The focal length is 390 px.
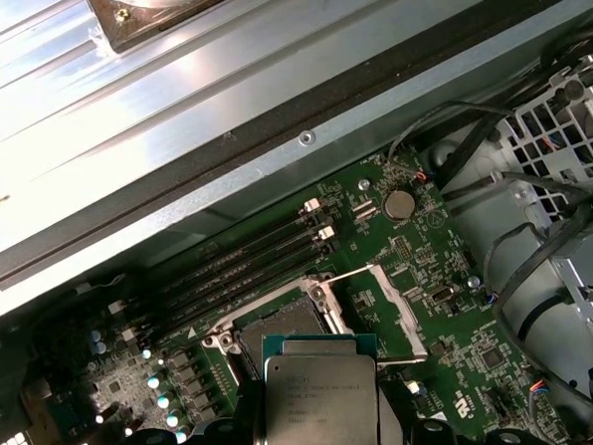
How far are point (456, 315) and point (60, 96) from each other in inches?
13.30

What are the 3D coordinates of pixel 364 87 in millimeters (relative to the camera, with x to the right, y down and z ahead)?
(22, -44, 129)

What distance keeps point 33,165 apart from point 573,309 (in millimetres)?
415

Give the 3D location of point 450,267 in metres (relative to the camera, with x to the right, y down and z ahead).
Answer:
(0.106, 0.031, 0.272)

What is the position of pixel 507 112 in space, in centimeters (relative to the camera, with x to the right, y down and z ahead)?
(14.1, -7.3, 26.3)

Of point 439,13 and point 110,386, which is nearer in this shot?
point 110,386

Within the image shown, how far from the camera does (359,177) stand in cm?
27.7

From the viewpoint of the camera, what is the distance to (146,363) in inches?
10.71

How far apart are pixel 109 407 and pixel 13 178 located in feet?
0.619

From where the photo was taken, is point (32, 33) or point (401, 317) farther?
point (32, 33)

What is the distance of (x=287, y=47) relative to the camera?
0.301 m

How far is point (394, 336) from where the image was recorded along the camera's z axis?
0.887 ft

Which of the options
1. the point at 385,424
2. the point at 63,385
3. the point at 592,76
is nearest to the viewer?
the point at 385,424

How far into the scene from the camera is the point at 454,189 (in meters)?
0.292

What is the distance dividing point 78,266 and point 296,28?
0.813 feet

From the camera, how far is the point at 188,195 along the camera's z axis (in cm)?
12.8

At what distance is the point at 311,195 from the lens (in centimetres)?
27.6

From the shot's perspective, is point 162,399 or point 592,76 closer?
point 592,76

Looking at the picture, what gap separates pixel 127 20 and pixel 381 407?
0.314 metres

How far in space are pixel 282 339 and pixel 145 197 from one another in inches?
2.77

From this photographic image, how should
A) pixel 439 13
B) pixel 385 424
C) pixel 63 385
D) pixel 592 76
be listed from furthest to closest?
1. pixel 439 13
2. pixel 63 385
3. pixel 592 76
4. pixel 385 424

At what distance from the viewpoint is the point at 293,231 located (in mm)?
273

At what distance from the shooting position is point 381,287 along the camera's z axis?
27.2cm
